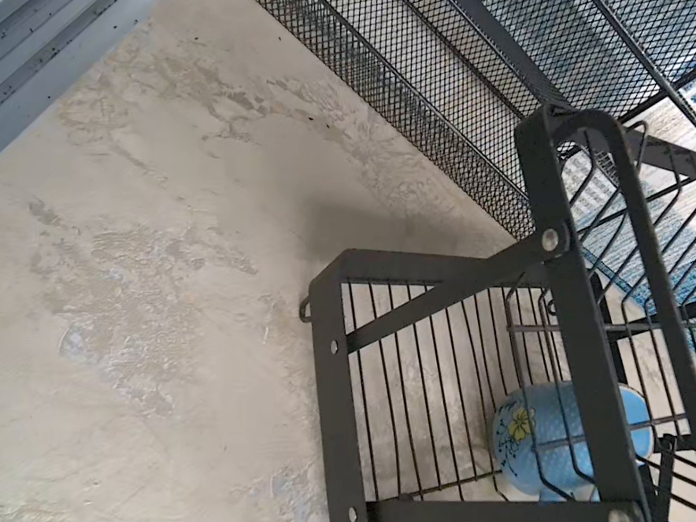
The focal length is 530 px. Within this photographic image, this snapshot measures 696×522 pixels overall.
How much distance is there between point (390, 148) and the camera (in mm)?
496

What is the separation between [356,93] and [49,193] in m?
0.256

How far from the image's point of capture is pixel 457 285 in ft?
0.794

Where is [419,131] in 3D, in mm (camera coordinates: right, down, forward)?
(71, -116, 507)

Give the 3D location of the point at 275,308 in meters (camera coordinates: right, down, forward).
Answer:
(-0.048, 0.032, 0.391)

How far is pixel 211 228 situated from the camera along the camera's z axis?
0.394 m

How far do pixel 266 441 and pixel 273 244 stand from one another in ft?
0.433

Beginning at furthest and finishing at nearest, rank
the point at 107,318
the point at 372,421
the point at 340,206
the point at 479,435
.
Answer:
the point at 340,206
the point at 479,435
the point at 372,421
the point at 107,318

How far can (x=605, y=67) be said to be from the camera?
0.448 m

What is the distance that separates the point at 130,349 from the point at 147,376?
0.059ft

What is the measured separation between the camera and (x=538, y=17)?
0.442 m

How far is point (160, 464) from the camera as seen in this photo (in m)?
0.328

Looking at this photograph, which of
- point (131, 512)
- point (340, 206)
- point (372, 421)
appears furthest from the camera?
point (340, 206)

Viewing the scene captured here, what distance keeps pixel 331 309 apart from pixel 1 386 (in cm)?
17.5

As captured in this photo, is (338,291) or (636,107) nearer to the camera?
(338,291)

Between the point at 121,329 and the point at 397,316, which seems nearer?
the point at 397,316

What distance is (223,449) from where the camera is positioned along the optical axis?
13.55 inches

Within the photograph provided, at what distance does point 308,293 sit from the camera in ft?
1.332

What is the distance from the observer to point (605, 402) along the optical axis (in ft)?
0.549

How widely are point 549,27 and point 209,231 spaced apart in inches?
12.68

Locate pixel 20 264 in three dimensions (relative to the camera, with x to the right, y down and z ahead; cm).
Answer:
(-17.9, 0.3, 33.9)

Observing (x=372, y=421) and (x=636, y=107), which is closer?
(x=372, y=421)
